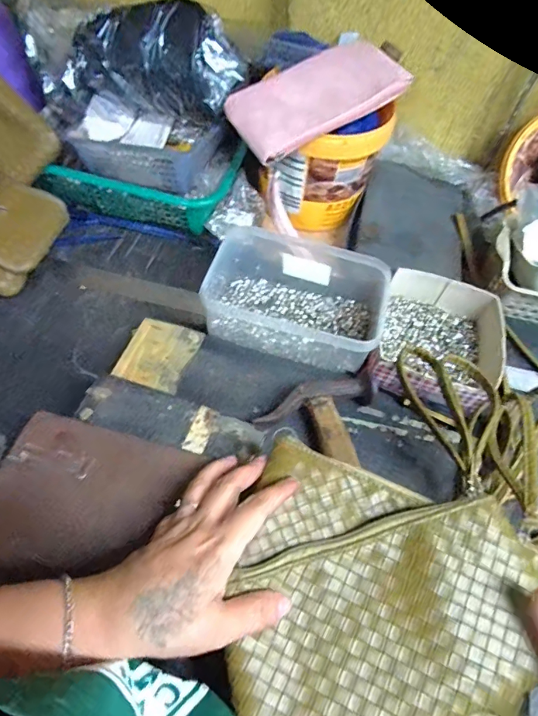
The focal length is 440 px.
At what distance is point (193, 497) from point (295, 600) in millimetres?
94

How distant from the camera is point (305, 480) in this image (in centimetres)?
32.1

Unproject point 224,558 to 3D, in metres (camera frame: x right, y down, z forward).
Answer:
(-0.027, 0.120, 0.263)

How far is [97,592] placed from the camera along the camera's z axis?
9.77 inches

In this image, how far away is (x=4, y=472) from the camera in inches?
13.41

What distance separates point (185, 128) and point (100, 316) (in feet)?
0.941

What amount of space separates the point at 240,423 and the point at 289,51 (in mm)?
517

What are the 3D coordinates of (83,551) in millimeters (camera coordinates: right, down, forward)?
(-134, 140, 320)

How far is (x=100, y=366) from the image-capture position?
48.7cm

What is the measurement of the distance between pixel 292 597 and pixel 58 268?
467 millimetres

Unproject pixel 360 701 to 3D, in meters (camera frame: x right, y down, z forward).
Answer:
(0.053, 0.201, 0.257)

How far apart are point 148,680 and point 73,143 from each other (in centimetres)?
55.4

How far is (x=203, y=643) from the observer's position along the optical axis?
24.3 centimetres

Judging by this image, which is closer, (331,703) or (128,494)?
(331,703)

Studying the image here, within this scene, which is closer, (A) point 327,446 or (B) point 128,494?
(B) point 128,494

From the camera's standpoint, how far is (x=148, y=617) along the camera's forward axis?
23.8 centimetres

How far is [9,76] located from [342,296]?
507mm

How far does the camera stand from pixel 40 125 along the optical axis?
1.690 feet

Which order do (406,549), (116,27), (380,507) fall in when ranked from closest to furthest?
(406,549), (380,507), (116,27)

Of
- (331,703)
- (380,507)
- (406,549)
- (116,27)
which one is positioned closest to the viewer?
(331,703)

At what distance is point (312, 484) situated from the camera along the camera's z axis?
32.1 cm

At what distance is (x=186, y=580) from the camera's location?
0.251 meters

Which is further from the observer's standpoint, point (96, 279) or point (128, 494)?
point (96, 279)
